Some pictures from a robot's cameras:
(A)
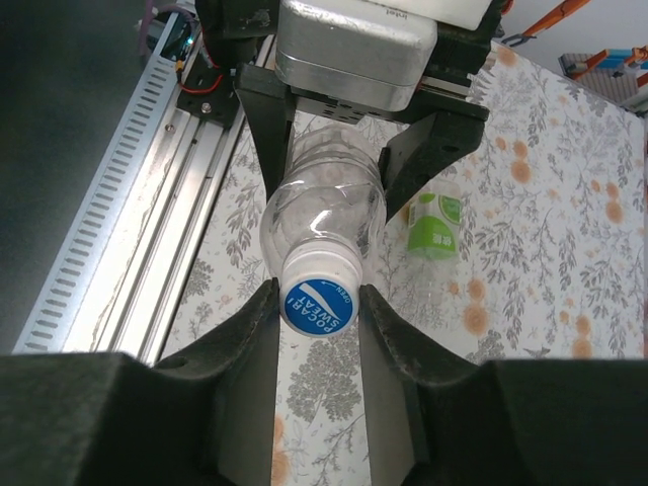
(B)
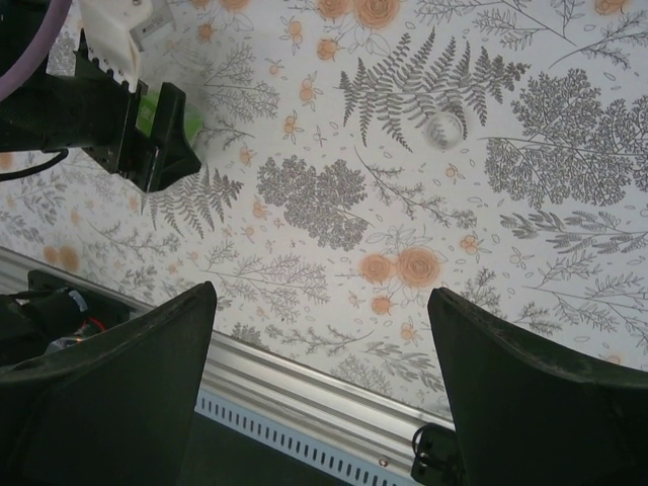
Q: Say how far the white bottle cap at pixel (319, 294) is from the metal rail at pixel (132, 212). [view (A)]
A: roughly 0.381 m
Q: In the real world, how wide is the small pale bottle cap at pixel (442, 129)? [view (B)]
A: Approximately 0.031 m.
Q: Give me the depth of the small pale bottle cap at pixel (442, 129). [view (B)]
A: Around 0.345 m.
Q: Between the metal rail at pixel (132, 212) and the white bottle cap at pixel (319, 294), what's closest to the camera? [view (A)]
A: The white bottle cap is nearer.
